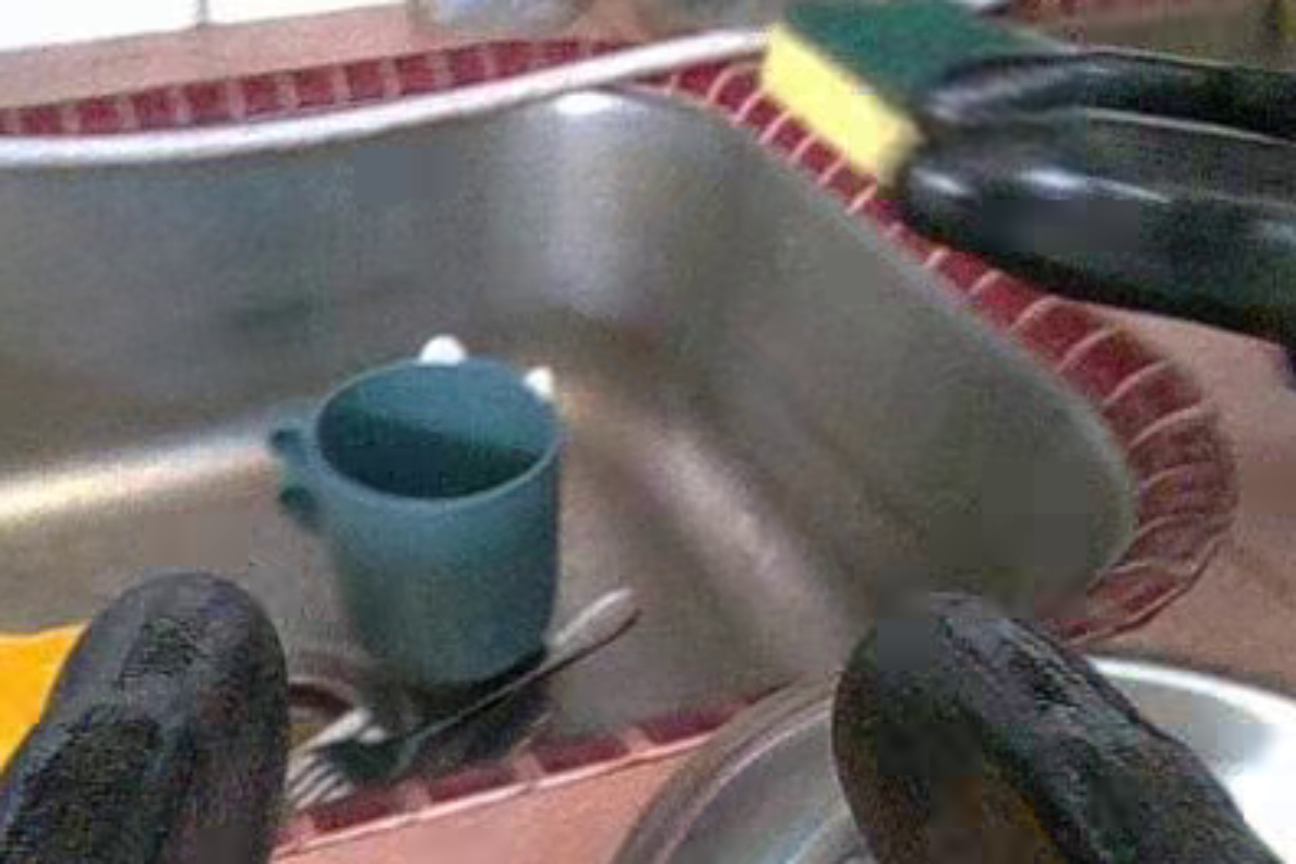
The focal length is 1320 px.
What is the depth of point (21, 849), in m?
0.069
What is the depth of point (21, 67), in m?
0.487
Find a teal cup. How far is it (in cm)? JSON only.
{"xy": [427, 469], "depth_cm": 46.0}
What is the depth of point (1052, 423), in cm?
33.9
